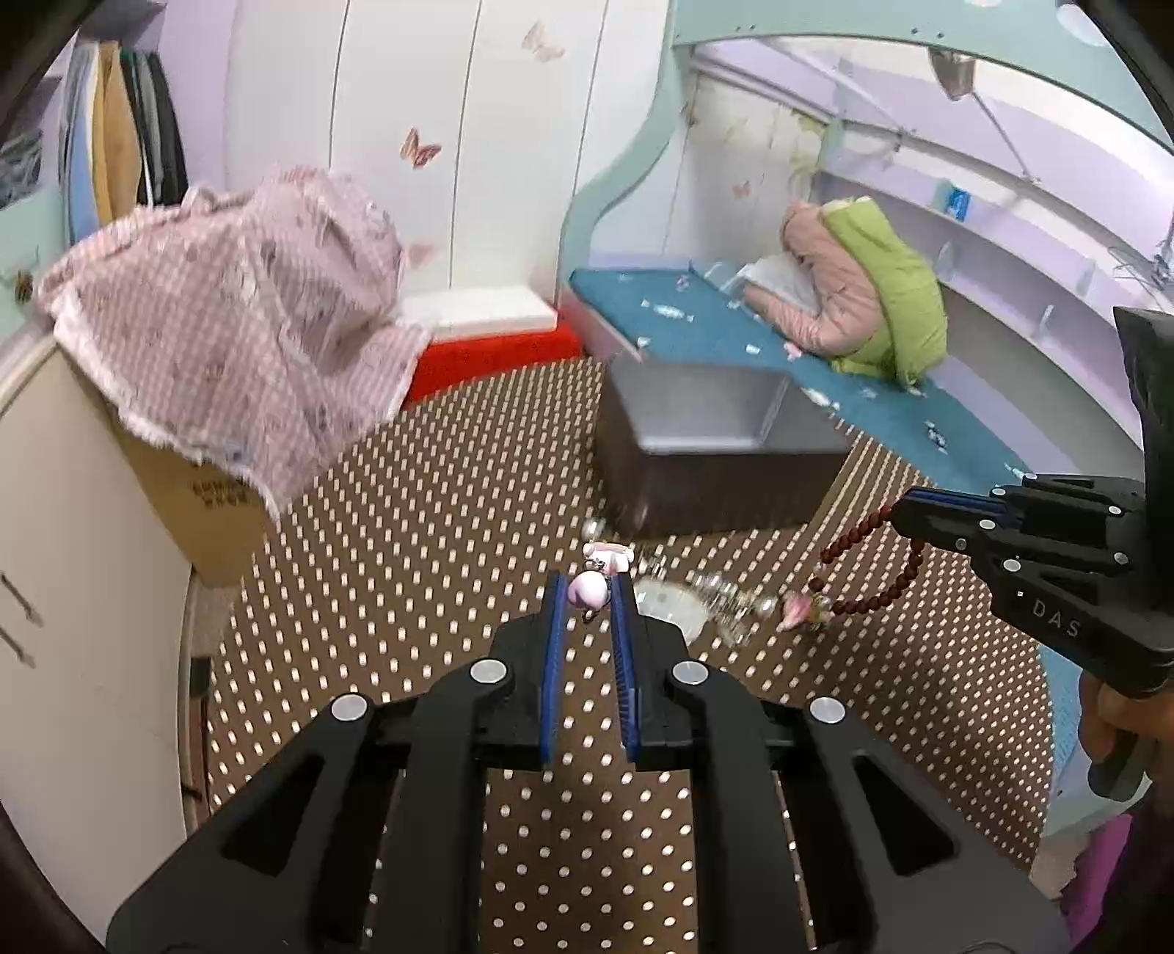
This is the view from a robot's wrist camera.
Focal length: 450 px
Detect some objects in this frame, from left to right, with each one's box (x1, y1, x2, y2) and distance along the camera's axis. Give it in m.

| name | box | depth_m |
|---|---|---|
| blue mattress | [570, 269, 1079, 778] | 1.285 |
| dark brown box | [595, 356, 850, 538] | 0.327 |
| pink blanket | [744, 202, 884, 357] | 1.096 |
| green pillow | [823, 200, 947, 387] | 1.065 |

